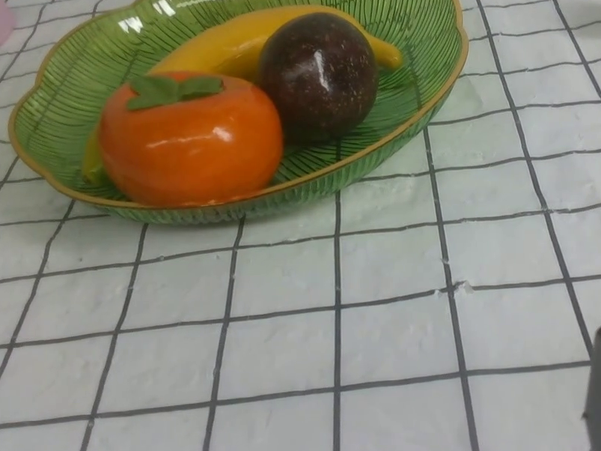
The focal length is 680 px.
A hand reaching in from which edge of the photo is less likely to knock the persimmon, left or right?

Right

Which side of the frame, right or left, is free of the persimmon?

Right

